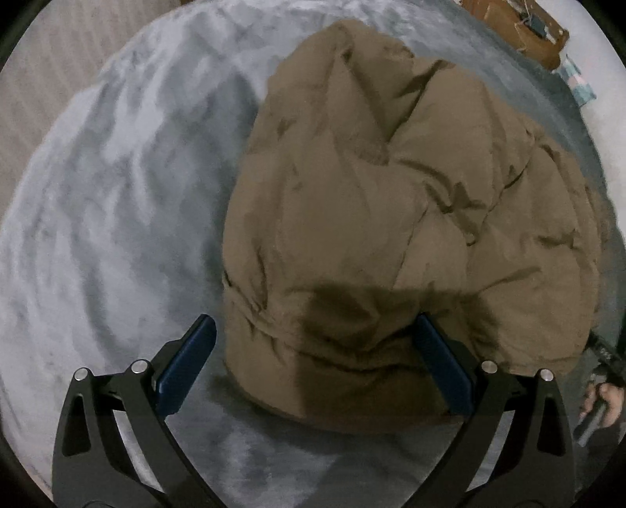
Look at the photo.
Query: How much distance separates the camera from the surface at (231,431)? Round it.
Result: The depth is 5 inches.
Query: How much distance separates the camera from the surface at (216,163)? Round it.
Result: The depth is 7 inches.
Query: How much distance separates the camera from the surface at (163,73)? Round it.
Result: The depth is 7 inches.
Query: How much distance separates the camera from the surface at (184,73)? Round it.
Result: The depth is 7 inches.
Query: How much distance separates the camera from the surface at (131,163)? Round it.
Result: The depth is 6 inches.
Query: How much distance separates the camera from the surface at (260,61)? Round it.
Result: The depth is 8 inches.
